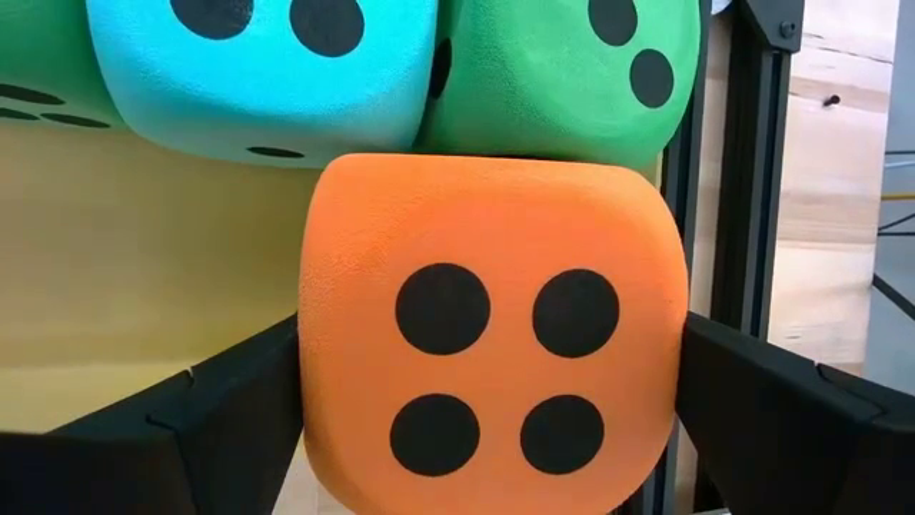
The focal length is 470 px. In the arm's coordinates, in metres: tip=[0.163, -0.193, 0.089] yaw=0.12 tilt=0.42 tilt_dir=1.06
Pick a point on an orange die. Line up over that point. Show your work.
Orange die: pixel (492, 332)
Going straight down, the gripper lands at: (500, 334)
Error right in the image ≈ -0.008 m
Error up in the image ≈ 0.005 m
Image right, in the arm's axes = (cos(yaw), sin(yaw)) = (cos(0.12), sin(0.12)) = (0.993, 0.120)
Image up, in the arm's axes = (-sin(yaw), cos(yaw)) = (-0.120, 0.993)
Move = error right × image right + error up × image up = -0.008 × (0.993, 0.120) + 0.005 × (-0.120, 0.993) = (-0.009, 0.004) m
Goal = tip + move = (0.163, -0.193) + (-0.009, 0.004) = (0.154, -0.189) m
Length of the move = √((-0.009)² + 0.004²) = 0.010 m
Lined up before the move (within 0.02 m)? 0.010 < 0.02, so yes
